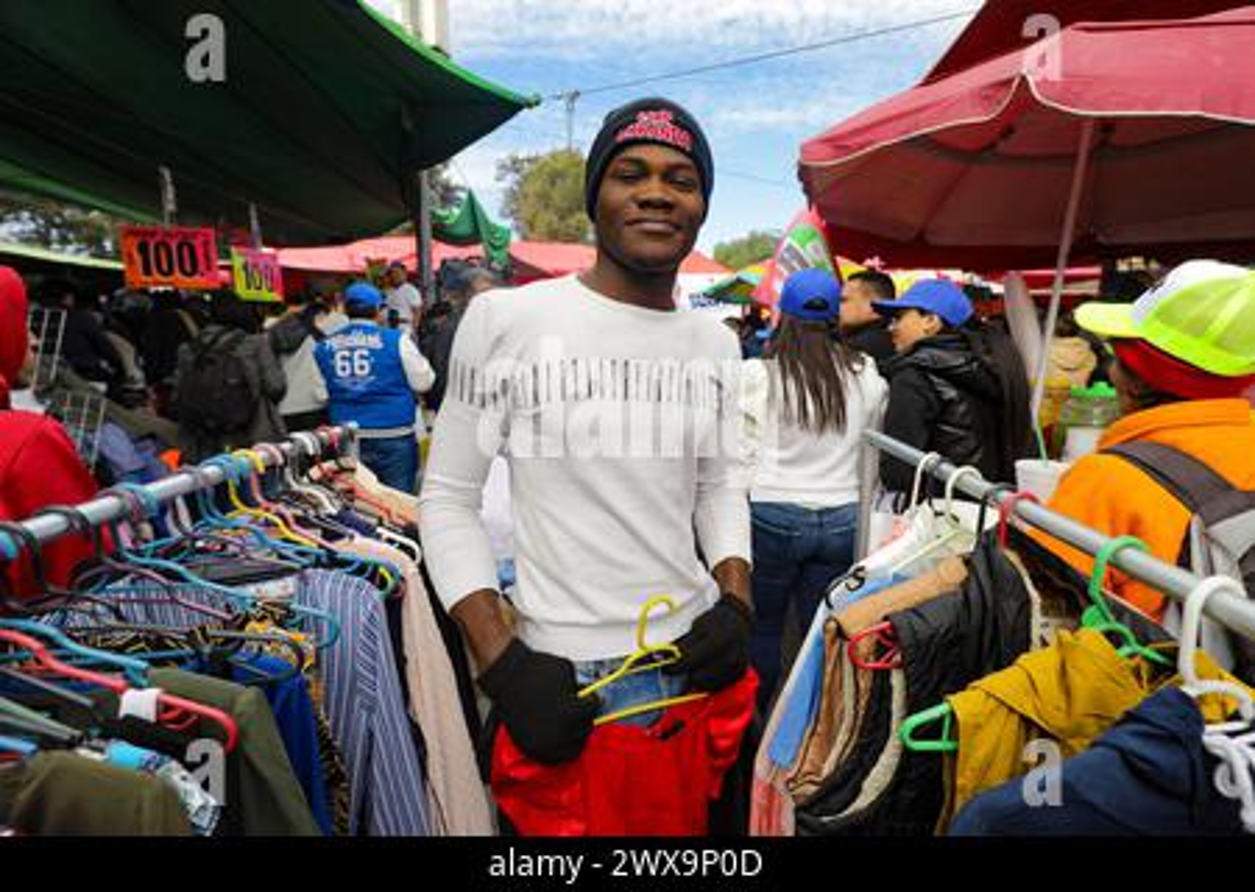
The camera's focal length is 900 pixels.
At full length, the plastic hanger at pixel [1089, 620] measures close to 34.5 cm.
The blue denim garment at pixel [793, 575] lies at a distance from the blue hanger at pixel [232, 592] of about 145.8 cm.
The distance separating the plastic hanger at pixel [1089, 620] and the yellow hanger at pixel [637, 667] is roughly 53.1 cm.
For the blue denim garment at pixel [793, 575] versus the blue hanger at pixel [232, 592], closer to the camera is the blue hanger.
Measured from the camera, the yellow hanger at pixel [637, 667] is 114.9 cm away.
